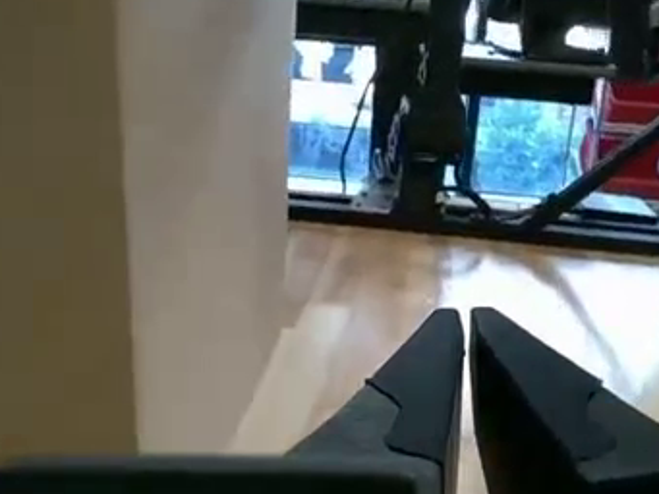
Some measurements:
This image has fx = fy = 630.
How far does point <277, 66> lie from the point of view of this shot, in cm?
36.7 cm

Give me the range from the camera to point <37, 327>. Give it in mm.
222 mm

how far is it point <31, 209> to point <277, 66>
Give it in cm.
19.4 cm

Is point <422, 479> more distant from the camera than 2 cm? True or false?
True

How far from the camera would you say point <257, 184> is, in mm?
355 mm

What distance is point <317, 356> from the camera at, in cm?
45.9 cm

